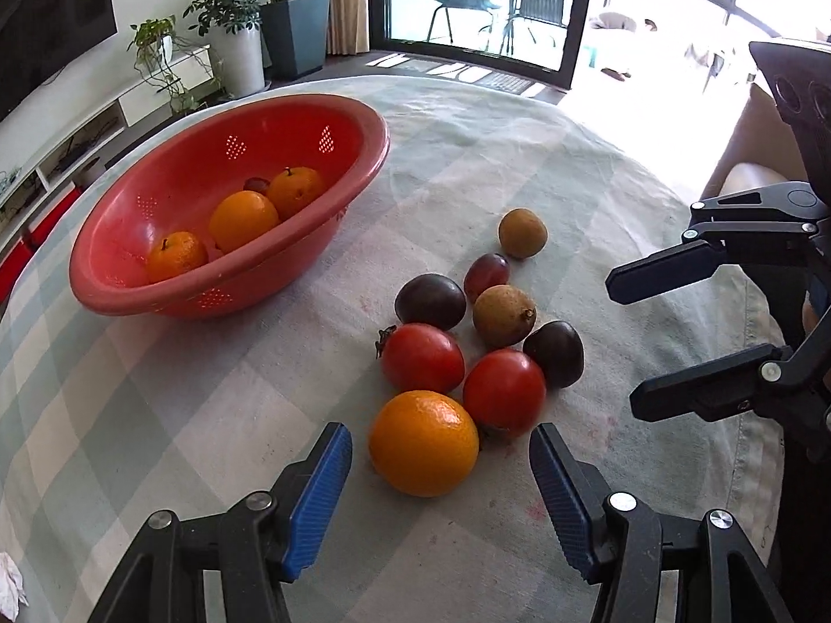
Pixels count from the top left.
Input: i need the depth for the red grape near (x=487, y=271)
A) 24 centimeters B) 12 centimeters C) 17 centimeters
Output: C
Input: Grasp planning: width of the orange near (x=423, y=442)?
A) 2 centimeters B) 4 centimeters
Output: B
Input: If I'm looking through this camera, how far away is the red tomato near (x=420, y=355)?
A) 6 centimeters B) 19 centimeters C) 13 centimeters D) 9 centimeters
Output: C
